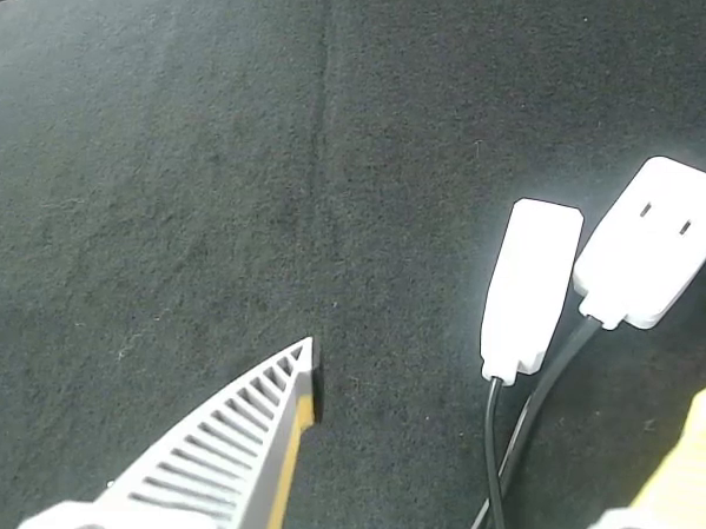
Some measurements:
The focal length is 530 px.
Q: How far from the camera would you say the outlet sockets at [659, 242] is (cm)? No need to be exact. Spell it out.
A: seventeen centimetres
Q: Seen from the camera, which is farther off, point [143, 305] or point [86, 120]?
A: point [86, 120]
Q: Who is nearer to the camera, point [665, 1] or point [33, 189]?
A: point [665, 1]
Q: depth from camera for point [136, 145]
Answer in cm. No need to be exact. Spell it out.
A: twenty-nine centimetres
